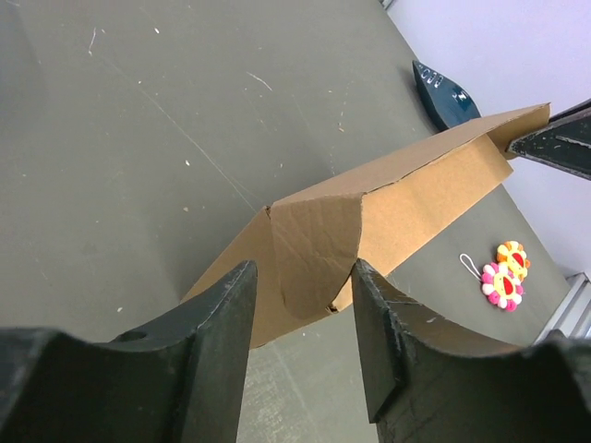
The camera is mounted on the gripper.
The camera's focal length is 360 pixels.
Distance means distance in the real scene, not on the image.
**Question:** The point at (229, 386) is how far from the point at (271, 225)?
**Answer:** about 0.095m

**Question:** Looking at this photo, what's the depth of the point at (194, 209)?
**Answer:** about 0.356m

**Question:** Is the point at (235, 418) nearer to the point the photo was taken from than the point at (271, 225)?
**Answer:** yes

